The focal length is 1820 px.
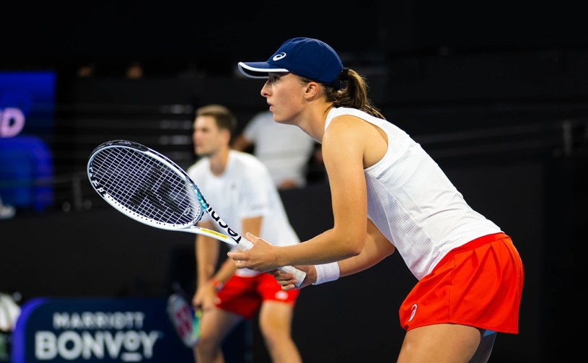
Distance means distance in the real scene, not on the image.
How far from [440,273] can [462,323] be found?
0.20m

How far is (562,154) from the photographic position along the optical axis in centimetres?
1112

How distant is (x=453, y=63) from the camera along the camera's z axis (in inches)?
545

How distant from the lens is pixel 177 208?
6344 mm

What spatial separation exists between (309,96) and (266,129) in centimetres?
828

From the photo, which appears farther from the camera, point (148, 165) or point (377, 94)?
point (377, 94)

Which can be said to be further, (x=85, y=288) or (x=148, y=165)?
(x=85, y=288)

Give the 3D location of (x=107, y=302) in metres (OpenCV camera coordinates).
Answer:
(-1.21, 0.79, 11.84)

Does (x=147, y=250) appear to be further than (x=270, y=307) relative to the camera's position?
Yes

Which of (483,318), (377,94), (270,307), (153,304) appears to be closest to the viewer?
(483,318)

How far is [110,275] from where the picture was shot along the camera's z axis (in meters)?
13.3

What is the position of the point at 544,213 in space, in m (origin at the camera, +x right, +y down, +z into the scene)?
(1.52, 0.20, 11.02)

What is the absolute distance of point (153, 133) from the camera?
15.8 metres

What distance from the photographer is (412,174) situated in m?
5.49

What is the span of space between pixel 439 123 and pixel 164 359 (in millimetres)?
2960

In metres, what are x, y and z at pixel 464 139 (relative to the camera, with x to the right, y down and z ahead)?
(1.23, -0.30, 13.10)

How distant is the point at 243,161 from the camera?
10484mm

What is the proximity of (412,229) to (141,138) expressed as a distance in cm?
1028

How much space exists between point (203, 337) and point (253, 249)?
16.0 feet

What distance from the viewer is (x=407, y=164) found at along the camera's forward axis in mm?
5488

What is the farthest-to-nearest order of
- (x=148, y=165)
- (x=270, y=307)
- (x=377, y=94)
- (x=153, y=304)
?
(x=377, y=94)
(x=153, y=304)
(x=270, y=307)
(x=148, y=165)

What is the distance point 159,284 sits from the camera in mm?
13172

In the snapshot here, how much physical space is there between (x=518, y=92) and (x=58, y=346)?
12.8 ft
